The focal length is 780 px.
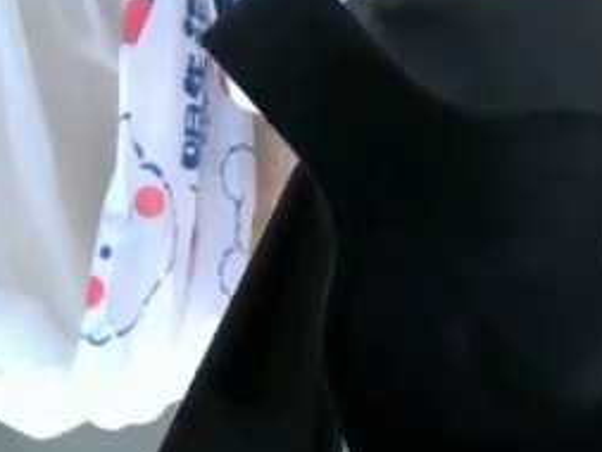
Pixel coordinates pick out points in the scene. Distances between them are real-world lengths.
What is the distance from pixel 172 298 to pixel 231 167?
7.3cm

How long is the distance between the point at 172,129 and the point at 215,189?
0.130ft

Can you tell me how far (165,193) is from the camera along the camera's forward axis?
1.186 ft

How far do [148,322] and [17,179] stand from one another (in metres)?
0.149

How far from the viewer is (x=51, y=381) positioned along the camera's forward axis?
0.418 metres

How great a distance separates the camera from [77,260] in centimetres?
47.0

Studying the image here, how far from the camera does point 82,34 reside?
1.638 feet

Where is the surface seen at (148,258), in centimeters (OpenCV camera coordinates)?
(-6.5, 1.4, 35.5)

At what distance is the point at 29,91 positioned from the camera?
475mm

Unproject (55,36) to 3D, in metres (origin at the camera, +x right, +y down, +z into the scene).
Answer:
(-0.146, -0.115, 0.494)

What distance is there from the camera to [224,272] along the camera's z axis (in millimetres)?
391

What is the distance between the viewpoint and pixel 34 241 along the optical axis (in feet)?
1.486

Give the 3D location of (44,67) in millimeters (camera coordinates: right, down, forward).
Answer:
(-150, -94, 484)

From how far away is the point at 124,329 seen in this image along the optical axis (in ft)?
1.155

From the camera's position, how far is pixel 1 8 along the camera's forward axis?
0.481 metres

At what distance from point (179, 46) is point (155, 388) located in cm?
15.9
